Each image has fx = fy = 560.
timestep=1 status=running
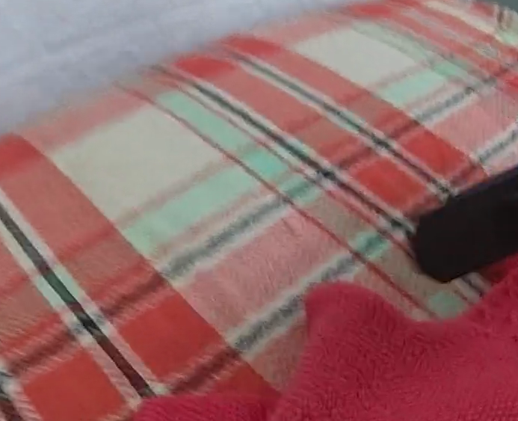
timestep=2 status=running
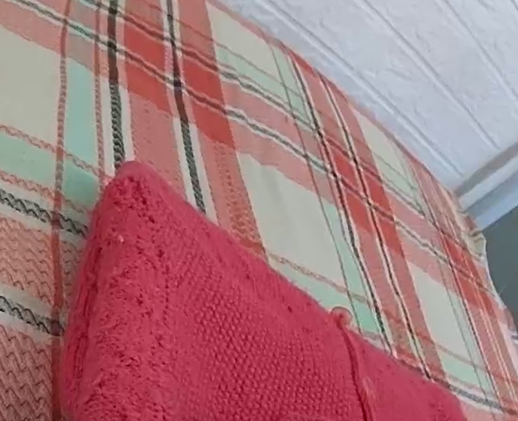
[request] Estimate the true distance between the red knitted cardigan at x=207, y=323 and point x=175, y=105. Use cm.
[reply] 19.5 cm
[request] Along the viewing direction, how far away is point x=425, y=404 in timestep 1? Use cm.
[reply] 18.0 cm
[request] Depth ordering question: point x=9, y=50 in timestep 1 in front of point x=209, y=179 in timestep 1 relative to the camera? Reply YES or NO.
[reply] NO
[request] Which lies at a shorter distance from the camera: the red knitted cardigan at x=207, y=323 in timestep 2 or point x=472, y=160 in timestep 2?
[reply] the red knitted cardigan at x=207, y=323 in timestep 2
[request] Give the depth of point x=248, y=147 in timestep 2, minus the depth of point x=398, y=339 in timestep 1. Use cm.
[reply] 16.2 cm
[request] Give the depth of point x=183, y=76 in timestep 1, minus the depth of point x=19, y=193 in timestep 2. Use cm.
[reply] 17.7 cm
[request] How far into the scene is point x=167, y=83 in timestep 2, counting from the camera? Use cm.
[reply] 34.6 cm
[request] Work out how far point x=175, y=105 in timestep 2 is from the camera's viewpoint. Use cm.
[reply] 33.4 cm
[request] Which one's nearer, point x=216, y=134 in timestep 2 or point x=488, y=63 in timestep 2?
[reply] point x=216, y=134 in timestep 2
